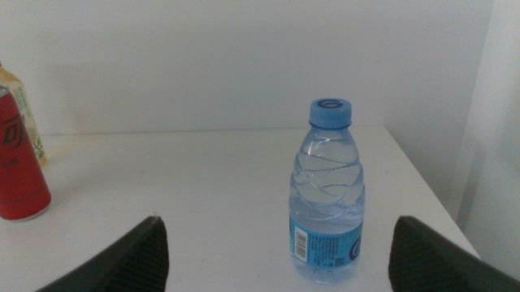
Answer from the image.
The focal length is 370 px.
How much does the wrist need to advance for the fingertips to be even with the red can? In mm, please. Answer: 277 mm
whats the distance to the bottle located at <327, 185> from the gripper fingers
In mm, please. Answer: 166 mm
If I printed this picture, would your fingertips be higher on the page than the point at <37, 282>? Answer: Yes
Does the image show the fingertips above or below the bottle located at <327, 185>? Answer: Below
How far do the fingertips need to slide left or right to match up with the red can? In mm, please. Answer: Left by 276 mm
